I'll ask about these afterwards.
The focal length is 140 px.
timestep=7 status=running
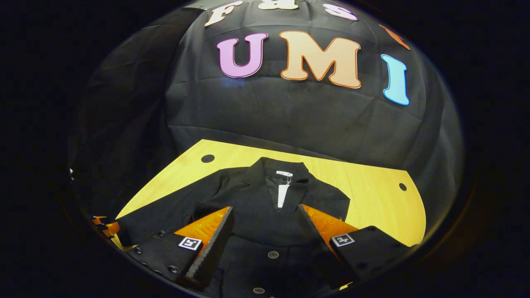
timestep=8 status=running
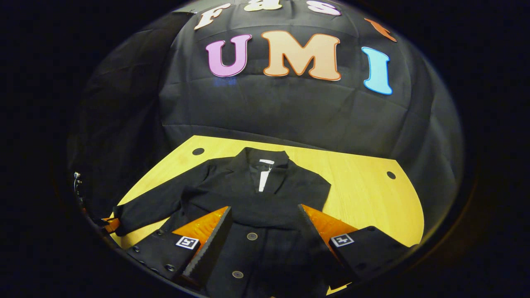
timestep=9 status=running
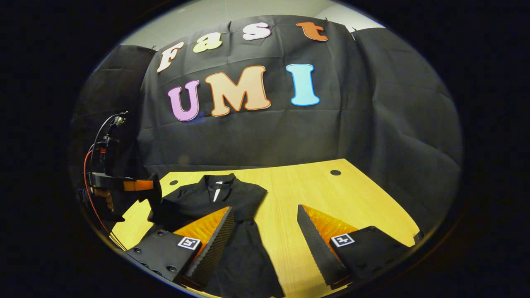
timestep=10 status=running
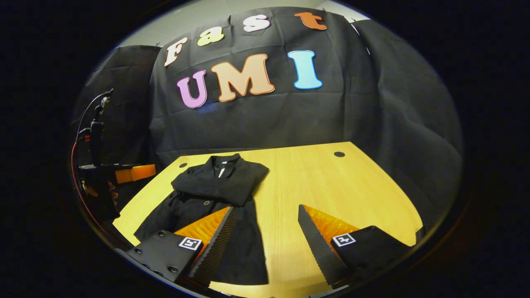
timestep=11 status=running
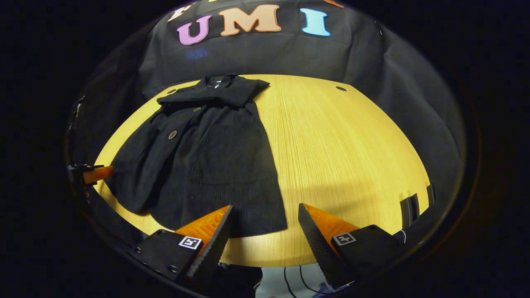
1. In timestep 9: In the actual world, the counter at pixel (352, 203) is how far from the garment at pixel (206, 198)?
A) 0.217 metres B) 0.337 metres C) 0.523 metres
C
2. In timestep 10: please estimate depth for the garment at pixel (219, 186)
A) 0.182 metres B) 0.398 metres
B
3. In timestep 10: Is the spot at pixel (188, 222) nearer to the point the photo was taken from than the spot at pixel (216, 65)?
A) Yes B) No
A
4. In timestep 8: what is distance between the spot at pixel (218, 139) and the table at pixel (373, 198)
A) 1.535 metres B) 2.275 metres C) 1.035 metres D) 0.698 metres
D
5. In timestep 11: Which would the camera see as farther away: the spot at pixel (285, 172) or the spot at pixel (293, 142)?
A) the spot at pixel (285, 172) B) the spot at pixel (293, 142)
B
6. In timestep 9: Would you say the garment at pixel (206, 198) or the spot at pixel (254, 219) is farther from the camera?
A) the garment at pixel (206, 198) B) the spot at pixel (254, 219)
A
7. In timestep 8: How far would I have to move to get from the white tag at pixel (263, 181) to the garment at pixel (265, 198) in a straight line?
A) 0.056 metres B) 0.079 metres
B
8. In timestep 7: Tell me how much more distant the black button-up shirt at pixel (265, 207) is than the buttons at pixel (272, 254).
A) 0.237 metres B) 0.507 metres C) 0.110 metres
C
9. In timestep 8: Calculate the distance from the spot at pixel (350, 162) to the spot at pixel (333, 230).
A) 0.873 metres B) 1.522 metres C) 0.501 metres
C
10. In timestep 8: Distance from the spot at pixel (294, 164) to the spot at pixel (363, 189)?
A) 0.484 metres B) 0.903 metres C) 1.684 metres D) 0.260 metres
D
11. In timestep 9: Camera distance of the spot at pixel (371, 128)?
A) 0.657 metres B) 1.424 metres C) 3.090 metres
A
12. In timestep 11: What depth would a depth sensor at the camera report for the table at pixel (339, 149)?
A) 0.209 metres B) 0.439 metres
A
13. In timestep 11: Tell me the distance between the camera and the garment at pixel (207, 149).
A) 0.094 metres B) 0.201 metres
B
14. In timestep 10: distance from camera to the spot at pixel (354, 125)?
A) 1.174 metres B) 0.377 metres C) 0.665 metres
C
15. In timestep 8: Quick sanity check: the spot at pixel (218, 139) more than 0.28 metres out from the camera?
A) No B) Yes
B
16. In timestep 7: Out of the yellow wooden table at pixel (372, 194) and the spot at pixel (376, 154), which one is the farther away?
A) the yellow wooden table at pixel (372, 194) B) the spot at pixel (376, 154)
B
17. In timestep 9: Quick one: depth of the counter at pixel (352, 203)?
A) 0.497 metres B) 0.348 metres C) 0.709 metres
B
